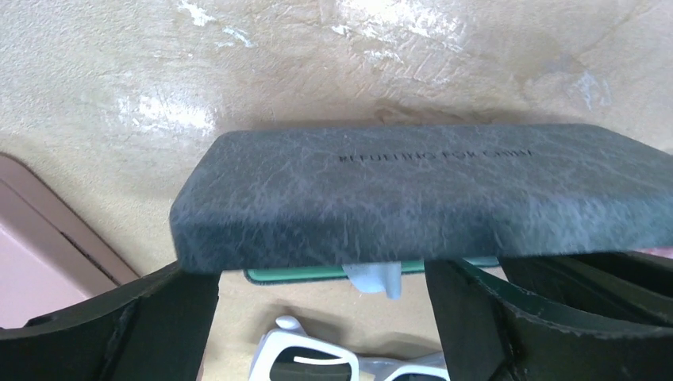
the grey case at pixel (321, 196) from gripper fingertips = 0.063 meters.
